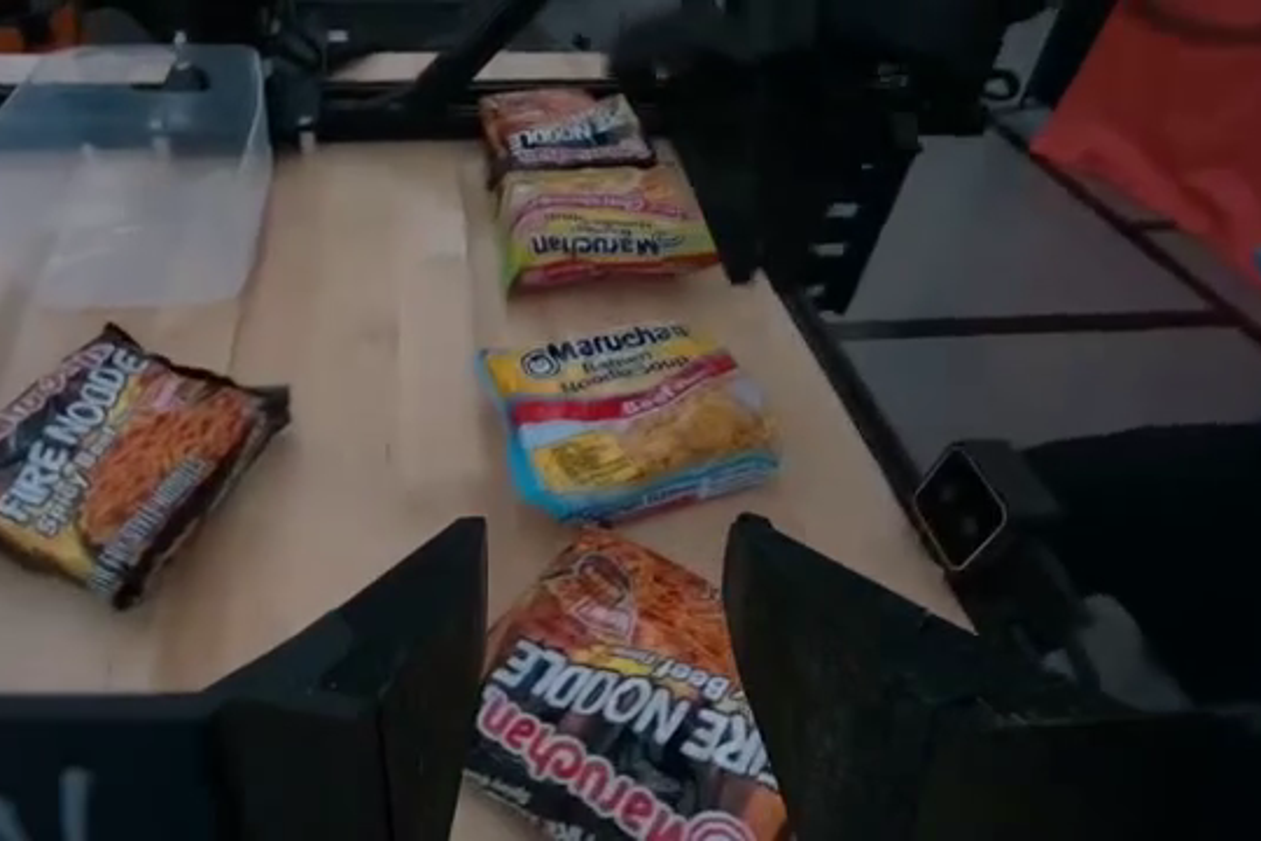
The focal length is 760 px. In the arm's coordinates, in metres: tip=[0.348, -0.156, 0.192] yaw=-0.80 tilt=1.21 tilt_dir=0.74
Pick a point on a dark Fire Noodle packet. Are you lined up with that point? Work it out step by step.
Dark Fire Noodle packet: pixel (619, 687)
Where the gripper would land if lowered straight down: below the image
Gap right in the image ≈ 0.026 m
Gap up in the image ≈ 0.071 m
Image right, in the arm's axes = (cos(yaw), sin(yaw)) = (cos(-0.80), sin(-0.80)) = (0.697, -0.717)
Image up, in the arm's axes = (-sin(yaw), cos(yaw)) = (0.717, 0.697)
Move = gap right · image right + gap up · image up = 0.026 · (0.697, -0.717) + 0.071 · (0.717, 0.697) = (0.069, 0.031) m
Target = tip + move = (0.348, -0.156) + (0.069, 0.031) = (0.417, -0.125) m
Length of the move = √(0.069² + 0.031²) = 0.076 m
Lined up (within 0.02 m)? 0.076 ≥ 0.02, so no
